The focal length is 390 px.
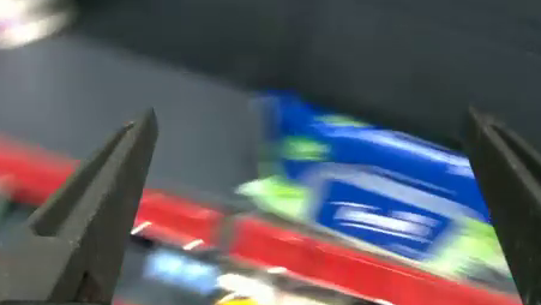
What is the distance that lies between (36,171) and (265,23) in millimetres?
299

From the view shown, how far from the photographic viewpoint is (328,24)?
49.1cm

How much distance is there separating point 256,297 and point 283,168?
477 mm

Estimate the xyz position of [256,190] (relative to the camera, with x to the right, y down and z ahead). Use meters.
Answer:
(-0.012, 0.033, 0.344)

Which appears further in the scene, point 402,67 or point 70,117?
point 402,67

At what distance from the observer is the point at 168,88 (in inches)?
15.86

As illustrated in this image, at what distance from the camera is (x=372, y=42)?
0.486 metres

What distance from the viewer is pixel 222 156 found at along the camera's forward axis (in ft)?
1.214

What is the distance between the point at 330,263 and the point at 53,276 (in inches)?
11.76

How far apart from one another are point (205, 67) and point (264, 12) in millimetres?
124

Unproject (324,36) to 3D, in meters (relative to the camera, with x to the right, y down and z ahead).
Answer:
(0.068, -0.145, 0.485)

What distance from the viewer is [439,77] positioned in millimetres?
473

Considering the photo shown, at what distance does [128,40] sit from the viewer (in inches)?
16.93

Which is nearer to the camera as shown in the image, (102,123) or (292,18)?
(102,123)

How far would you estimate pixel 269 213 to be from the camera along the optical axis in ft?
1.099

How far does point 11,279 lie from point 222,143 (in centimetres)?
31.0

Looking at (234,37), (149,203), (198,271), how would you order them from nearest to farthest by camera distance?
(149,203), (234,37), (198,271)

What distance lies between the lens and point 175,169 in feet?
1.159

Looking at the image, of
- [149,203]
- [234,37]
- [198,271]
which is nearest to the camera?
[149,203]

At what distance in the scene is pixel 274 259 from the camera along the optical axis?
1.120 ft

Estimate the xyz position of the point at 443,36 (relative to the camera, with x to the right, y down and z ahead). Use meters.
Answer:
(0.217, -0.145, 0.483)

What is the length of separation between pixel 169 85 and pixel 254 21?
147 millimetres
